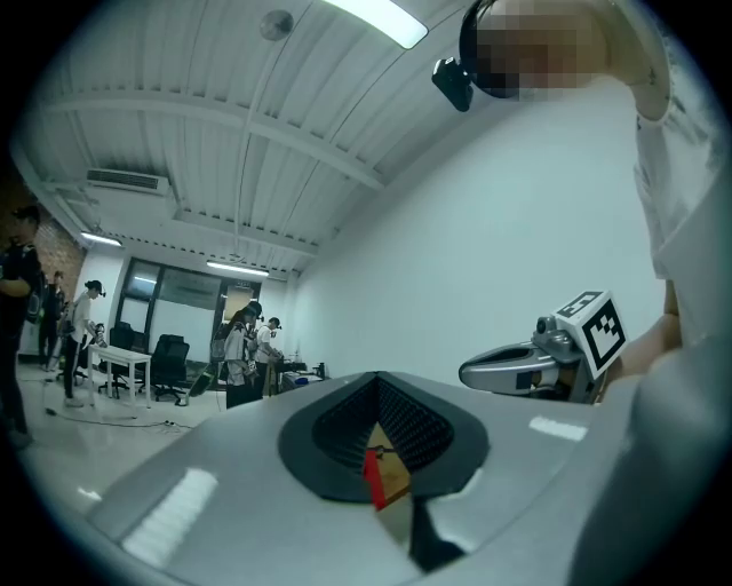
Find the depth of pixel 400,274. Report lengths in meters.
1.362
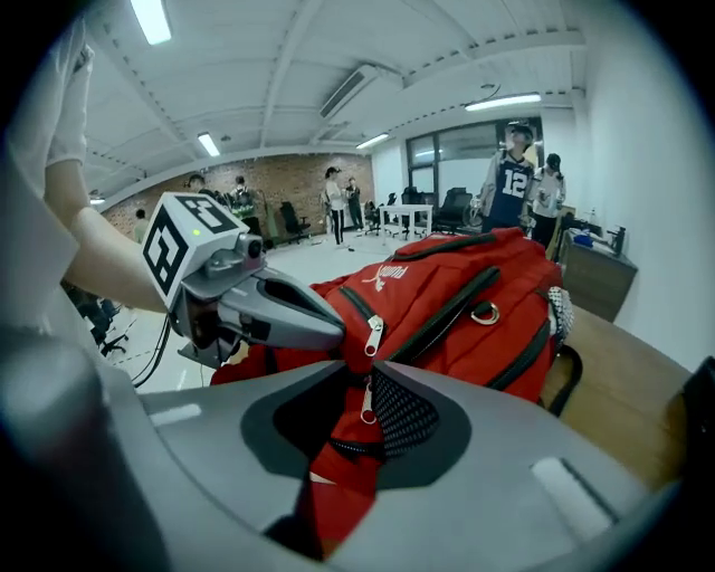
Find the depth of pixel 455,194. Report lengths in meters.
2.950
